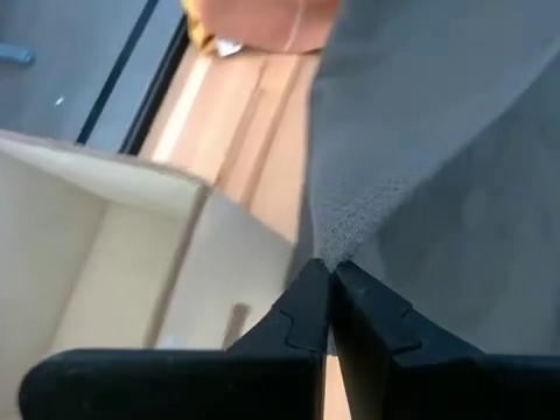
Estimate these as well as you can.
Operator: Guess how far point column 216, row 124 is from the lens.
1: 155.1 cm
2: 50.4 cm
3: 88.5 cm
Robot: 2
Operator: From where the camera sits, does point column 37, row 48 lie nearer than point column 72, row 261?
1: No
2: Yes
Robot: 1
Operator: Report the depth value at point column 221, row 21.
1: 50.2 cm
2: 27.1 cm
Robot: 1
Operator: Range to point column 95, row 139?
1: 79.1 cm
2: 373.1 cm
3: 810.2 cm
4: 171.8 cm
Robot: 4
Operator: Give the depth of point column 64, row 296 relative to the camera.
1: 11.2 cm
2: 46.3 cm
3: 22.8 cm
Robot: 2
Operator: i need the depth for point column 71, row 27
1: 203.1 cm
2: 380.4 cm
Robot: 1
